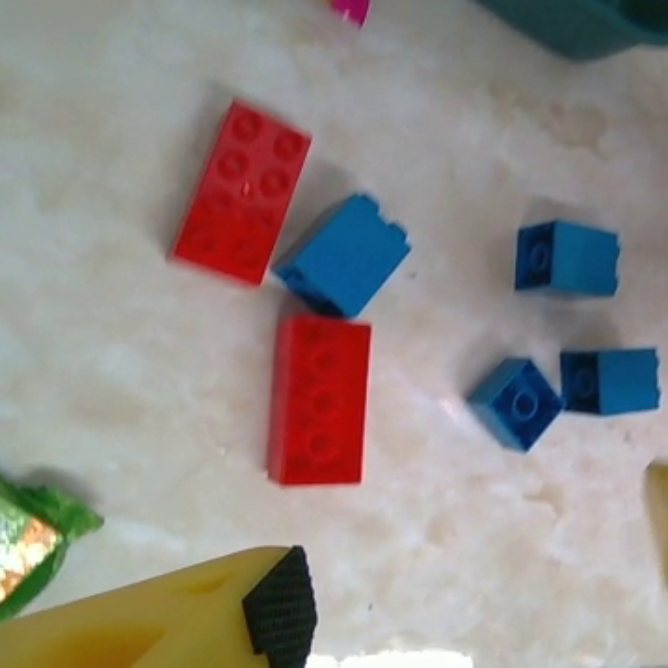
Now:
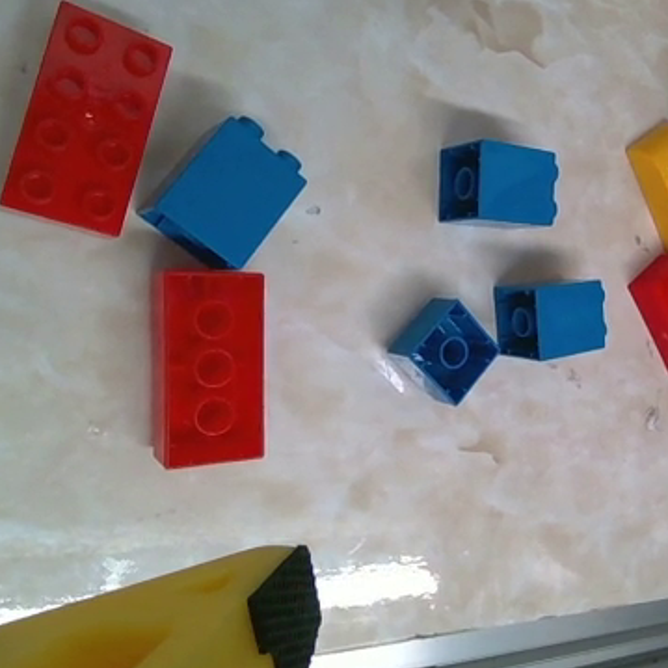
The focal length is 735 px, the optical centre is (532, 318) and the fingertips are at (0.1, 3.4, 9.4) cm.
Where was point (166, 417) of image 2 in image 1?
[283, 443]
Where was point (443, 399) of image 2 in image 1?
[514, 446]
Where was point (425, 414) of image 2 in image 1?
[495, 461]
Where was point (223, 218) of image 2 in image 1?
[343, 275]
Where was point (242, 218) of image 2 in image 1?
[358, 276]
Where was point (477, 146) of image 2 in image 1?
[551, 225]
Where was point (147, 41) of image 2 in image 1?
[293, 132]
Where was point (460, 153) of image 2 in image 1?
[536, 232]
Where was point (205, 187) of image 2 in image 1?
[333, 249]
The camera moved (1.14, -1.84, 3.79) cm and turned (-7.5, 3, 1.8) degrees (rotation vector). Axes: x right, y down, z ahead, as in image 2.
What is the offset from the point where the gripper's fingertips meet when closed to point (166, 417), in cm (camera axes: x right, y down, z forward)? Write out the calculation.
Match in image 1: (283, 443)
Lens distortion: small
Without the rotation = (283, 443) rotated by (7.5, -3, -1.8) degrees = (246, 355)
Parallax in x = 246 - 166 = 80 px
Pixels from centre = 246 - 532 = -286 px
Depth = (focal length * move right - pixels from centre * move ahead) / parallax = (735 * 1.14 - (-286) * 3.79) / 80 = (837.9 - (-1083.94)) / 80 = 1921.84 / 80 = 24.0 cm
Right of the camera ~ -12.1 cm
Down from the camera ~ 3.3 cm
Offset = (right, down, depth) - fingertips = (-12.1, 3.3, 24.0) - (0.1, 3.4, 9.4) = (-12.2, -0.1, 14.6) cm
Would the fingertips close on that exact spot? no
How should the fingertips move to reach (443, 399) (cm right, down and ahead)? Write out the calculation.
Match in image 1: (514, 446)
Lens distortion: small
Without the rotation = (514, 446) rotated by (7.5, -3, -1.8) degrees = (478, 350)
Parallax in y = 350 - 399 = -49 px
Pixels from centre = 350 - 318 = 32 px
Depth = (focal length * move down - pixels from centre * move ahead) / parallax = (735 * (-1.84) - 32 * 3.79) / (-49) = (-1352.4 - 121.28) / (-49) = -1473.68 / (-49) = 30.1 cm
Right of the camera = (x - centre x) * depth / focal length = (443 - 532) * 30.1 / 735 = -3.6 cm
Down from the camera = (y - centre y) * depth / focal length = (399 - 318) * 30.1 / 735 = 3.3 cm
Offset = (right, down, depth) - fingertips = (-3.6, 3.3, 30.1) - (0.1, 3.4, 9.4) = (-3.7, -0.1, 20.7) cm
Would the fingertips close on that exact spot? no
